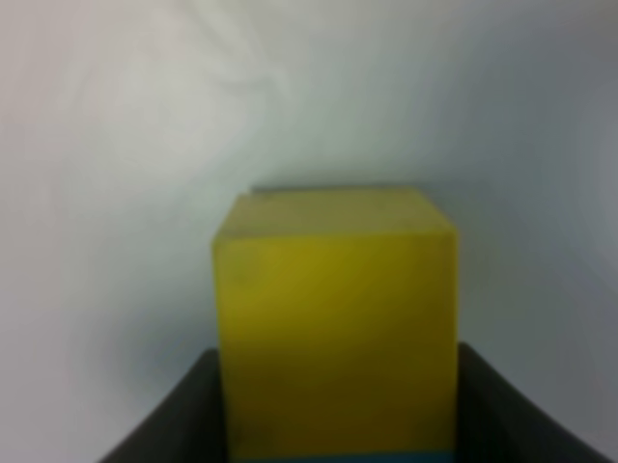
Let me know the depth of the yellow cube at (337, 319). Roughly is fine.
Answer:
10 centimeters.
Could you work out the distance between the surface at (433, 166) and the yellow cube at (337, 319)? Roughly is fine.
Answer:
5 centimeters.
Can you tell how far the surface at (433, 166) is from the camera? Roughly is fine.
Answer:
14 centimeters.
what depth is the surface at (268, 110) at
Roughly is fine.
Answer:
14 centimeters.
How far away does the surface at (140, 324) sit from the point where this was shot? Roughly is fine.
Answer:
15 centimeters.
is the surface at (189, 295) further away than 30 centimeters from cam
Return a boolean.
Answer:
False
Quick one: depth of the surface at (410, 254)? Roughly is fine.
Answer:
10 centimeters.
